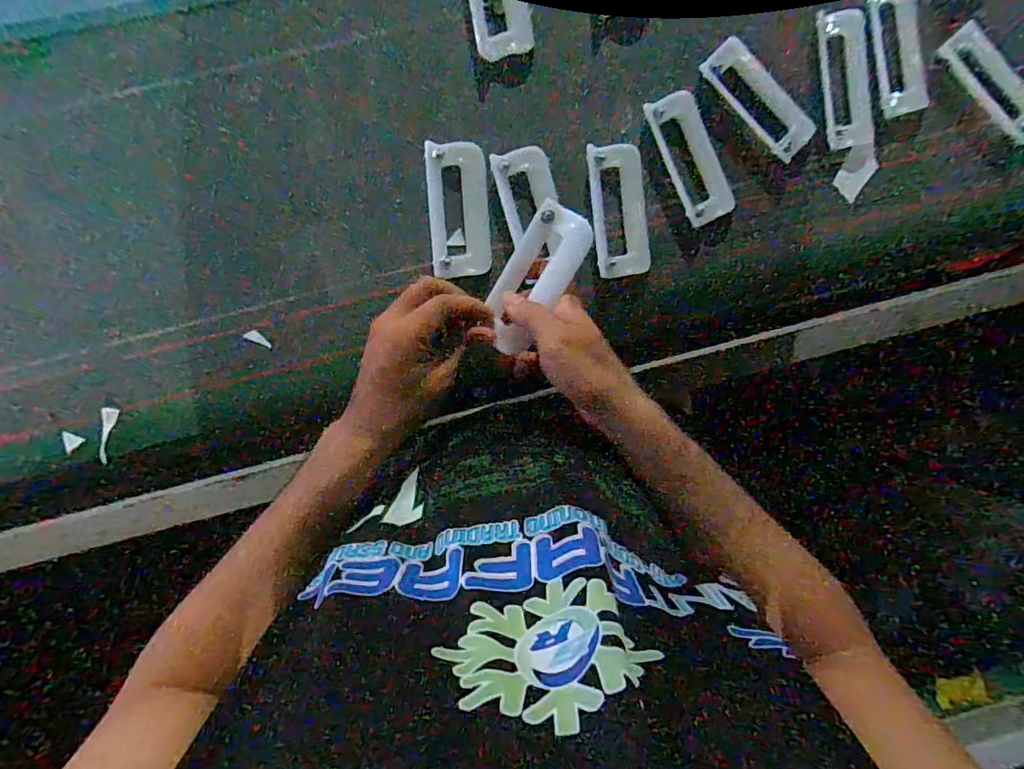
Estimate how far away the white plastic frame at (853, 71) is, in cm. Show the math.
Opposite edges: (839, 9), (852, 147)
Actual size: about 13.0 cm
Apparent size = sqrt((852 - 839)^2 + (147 - 9)^2) = 139 px
Focal length: about 510 px
Distance = focal length * actual size / apparent size = 510 * 13.0 / 139 = 47.7 cm
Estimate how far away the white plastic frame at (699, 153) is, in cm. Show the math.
Opposite edges: (665, 96), (715, 220)
Actual size: about 12.7 cm
Apparent size = sqrt((715 - 665)^2 + (220 - 96)^2) = 134 px
Distance = focal length * actual size / apparent size = 510 * 12.7 / 134 = 48.3 cm
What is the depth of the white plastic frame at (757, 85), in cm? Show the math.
Opposite edges: (715, 50), (802, 147)
Actual size: about 12.4 cm
Apparent size = sqrt((802 - 715)^2 + (147 - 50)^2) = 130 px
Distance = focal length * actual size / apparent size = 510 * 12.4 / 130 = 48.6 cm
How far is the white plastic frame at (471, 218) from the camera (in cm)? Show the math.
Opposite edges: (453, 142), (463, 278)
Actual size: about 13.0 cm
Apparent size = sqrt((463 - 453)^2 + (278 - 142)^2) = 136 px
Distance = focal length * actual size / apparent size = 510 * 13.0 / 136 = 48.8 cm
